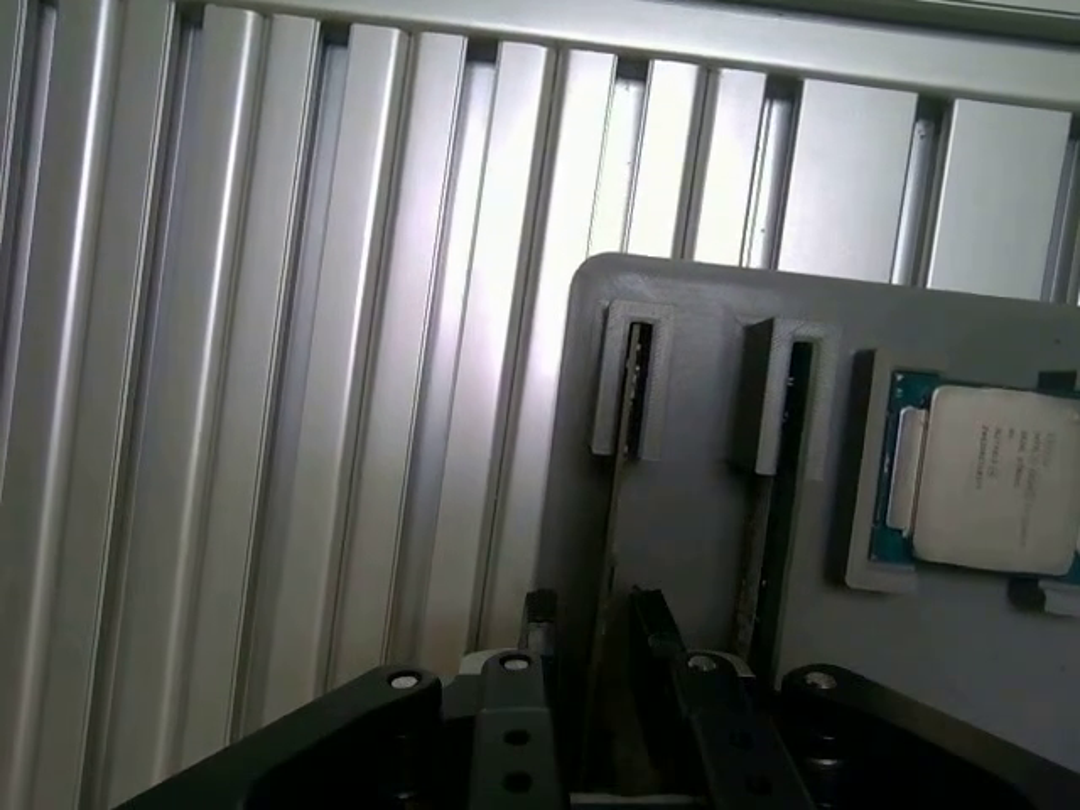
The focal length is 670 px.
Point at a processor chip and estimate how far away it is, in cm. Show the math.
Position in the image: (999, 476)
Endpoints: (991, 570), (1011, 390)
Size in the image = sqrt((1011 - 991)^2 + (570 - 390)^2) = 181 px
Real size: about 4.2 cm
Distance = focal length * real size / size in the image = 670 * 4.2 / 181 = 15.5 cm
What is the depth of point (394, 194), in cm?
17.8
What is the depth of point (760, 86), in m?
0.17
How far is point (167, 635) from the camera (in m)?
0.18
